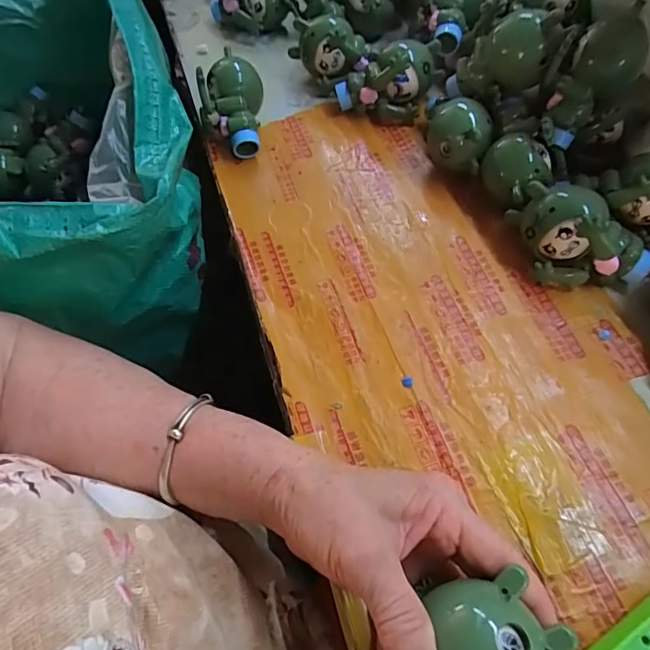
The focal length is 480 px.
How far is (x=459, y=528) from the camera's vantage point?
0.23 m

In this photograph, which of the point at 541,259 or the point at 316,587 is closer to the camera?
the point at 316,587

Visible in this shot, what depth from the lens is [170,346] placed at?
466 mm

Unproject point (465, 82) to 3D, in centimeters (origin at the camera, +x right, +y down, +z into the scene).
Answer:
(12.2, -21.0, 41.9)

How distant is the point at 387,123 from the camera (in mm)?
483

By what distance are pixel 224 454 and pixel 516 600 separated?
154mm

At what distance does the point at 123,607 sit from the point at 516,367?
274 mm

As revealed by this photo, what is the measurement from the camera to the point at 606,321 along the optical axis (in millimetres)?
353

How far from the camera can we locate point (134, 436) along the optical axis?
0.27 m

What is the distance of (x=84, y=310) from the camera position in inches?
13.70

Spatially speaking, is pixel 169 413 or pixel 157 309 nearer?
pixel 169 413

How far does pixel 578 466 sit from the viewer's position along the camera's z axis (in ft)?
0.99

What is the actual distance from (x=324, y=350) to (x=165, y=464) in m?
0.14

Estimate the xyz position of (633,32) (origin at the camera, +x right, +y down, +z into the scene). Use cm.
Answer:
(22.1, -21.0, 34.7)

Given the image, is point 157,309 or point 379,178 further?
point 379,178

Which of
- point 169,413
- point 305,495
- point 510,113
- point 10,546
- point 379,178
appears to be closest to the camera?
point 10,546

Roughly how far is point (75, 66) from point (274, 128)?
31.2cm

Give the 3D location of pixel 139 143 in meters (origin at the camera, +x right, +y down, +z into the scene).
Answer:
(-0.140, -0.137, 0.362)

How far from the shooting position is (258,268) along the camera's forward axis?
0.40 meters

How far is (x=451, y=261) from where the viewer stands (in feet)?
1.29

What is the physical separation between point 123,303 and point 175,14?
1.488 ft

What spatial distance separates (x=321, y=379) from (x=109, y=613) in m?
0.19

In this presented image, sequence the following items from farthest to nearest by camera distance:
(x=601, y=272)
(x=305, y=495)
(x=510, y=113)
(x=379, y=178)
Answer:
(x=379, y=178), (x=510, y=113), (x=601, y=272), (x=305, y=495)
